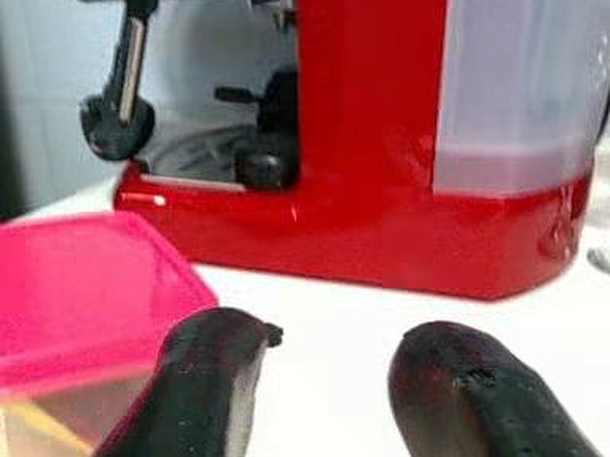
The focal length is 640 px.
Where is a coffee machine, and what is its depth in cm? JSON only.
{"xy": [416, 160], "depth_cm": 29.9}
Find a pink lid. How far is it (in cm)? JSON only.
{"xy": [51, 304], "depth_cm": 15.9}
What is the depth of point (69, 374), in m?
0.135
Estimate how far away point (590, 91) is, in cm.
29.8
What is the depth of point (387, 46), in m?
0.284
